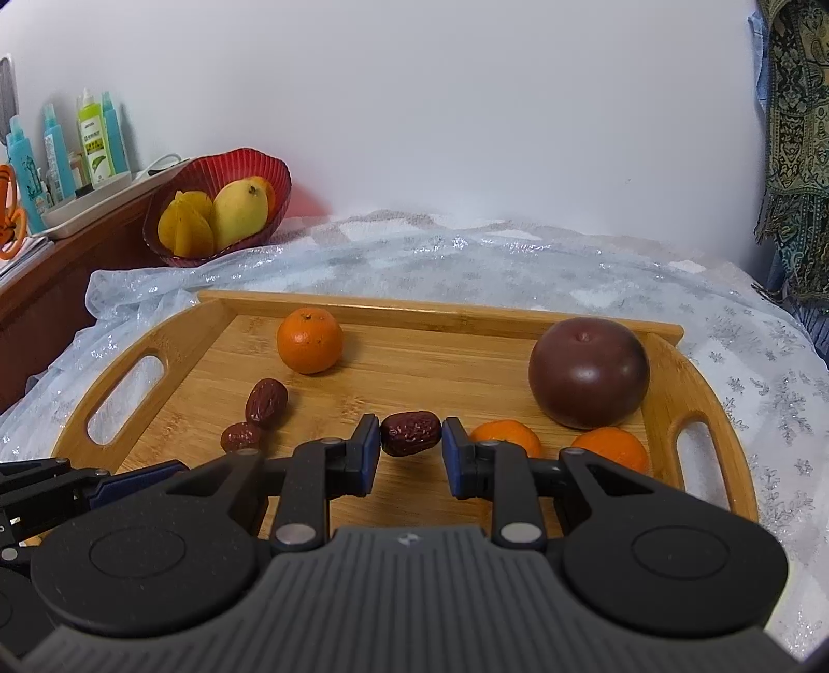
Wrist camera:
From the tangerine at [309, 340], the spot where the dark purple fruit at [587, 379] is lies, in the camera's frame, 6 inches right, 1 inch down and 2 inches back.
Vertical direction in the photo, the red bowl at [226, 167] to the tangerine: down.
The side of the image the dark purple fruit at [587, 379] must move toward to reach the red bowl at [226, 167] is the left.
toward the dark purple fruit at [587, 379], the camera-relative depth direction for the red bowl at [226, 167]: closer
